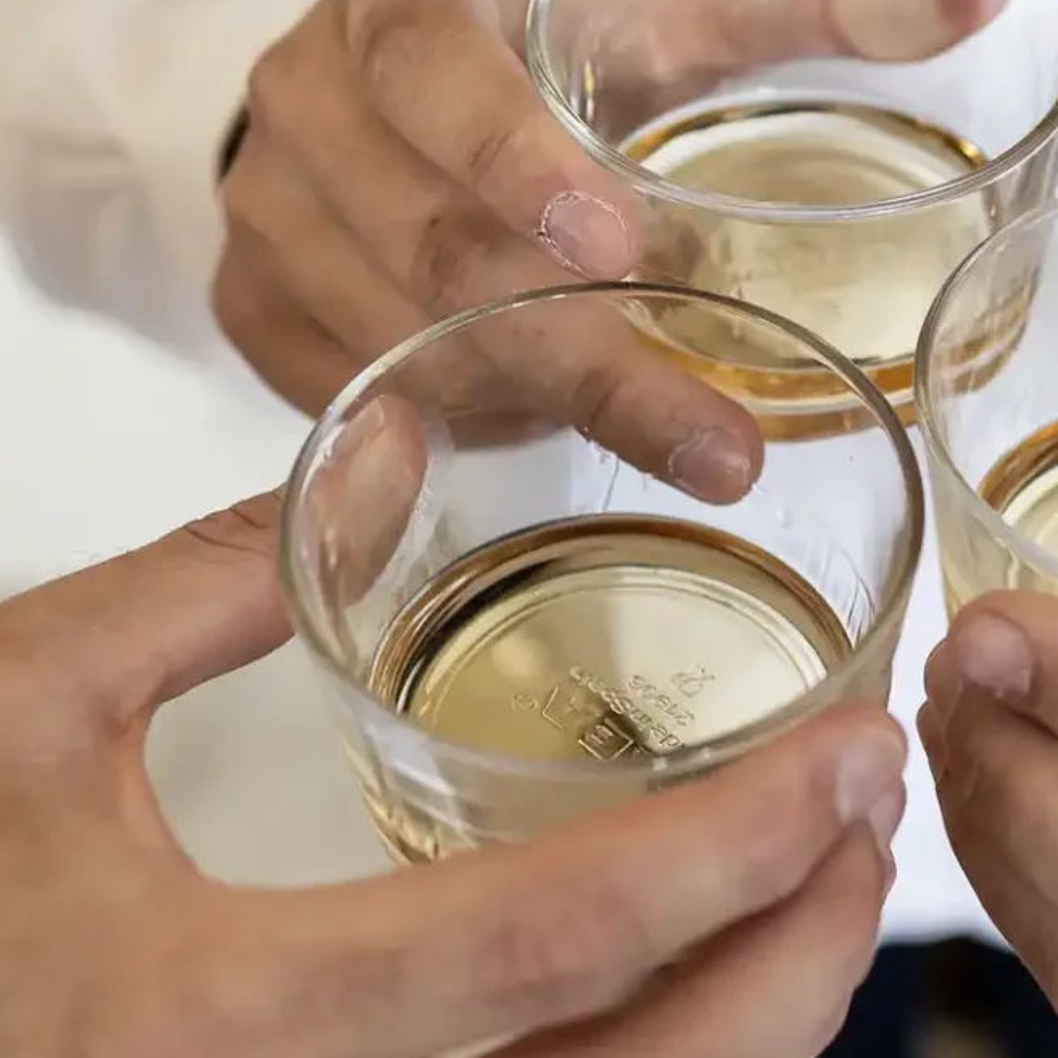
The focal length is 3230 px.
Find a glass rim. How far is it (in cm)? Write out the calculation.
Pixel: (557, 768)
Edge pixels: (279, 559), (923, 533)
Apparent size = √((923 − 279)² + (559 − 533)²) = 645 px
Physical size ≈ 8.1 cm
Distance from the camera = focal length × physical size / apparent size = 3230 × 8.1 / 645 = 40.6 cm
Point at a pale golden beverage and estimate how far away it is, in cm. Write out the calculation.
Pixel: (601, 646)
Edge pixels: (372, 688), (823, 603)
Apparent size = √((823 − 372)² + (688 − 603)²) = 459 px
Physical size ≈ 6.5 cm
Distance from the camera = focal length × physical size / apparent size = 3230 × 6.5 / 459 = 45.7 cm
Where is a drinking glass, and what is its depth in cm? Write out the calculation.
Pixel: (582, 562)
Edge pixels: (305, 636), (917, 475)
Apparent size = √((917 − 305)² + (636 − 475)²) = 633 px
Physical size ≈ 8.7 cm
Distance from the camera = focal length × physical size / apparent size = 3230 × 8.7 / 633 = 44.4 cm
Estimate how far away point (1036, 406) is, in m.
0.491
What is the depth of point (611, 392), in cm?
44.6
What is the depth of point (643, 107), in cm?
52.6
